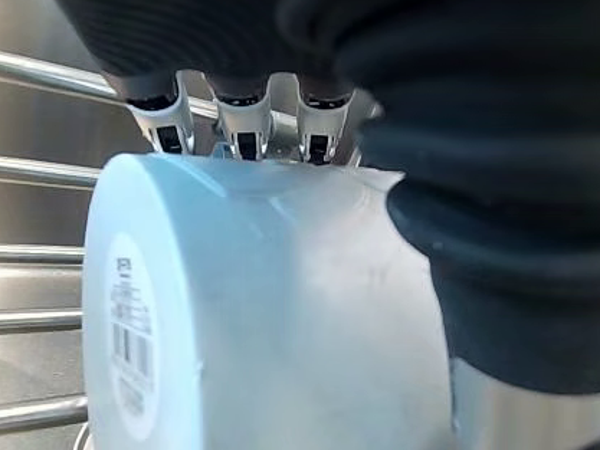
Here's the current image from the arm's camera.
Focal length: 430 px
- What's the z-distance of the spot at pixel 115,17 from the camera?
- 8.1 cm
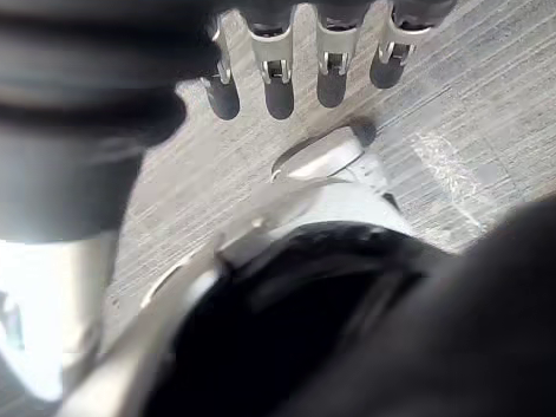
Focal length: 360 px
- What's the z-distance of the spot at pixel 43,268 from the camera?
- 5.4 cm
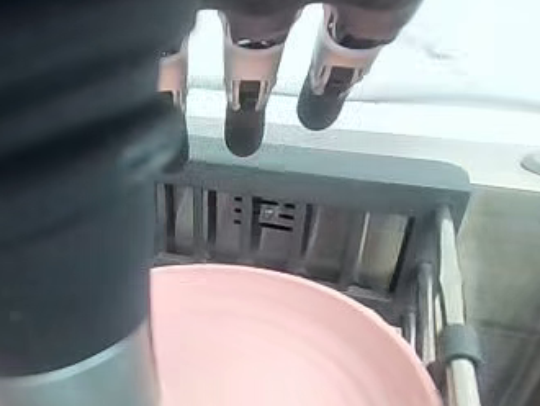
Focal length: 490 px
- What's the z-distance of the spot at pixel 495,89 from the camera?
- 40.5 cm
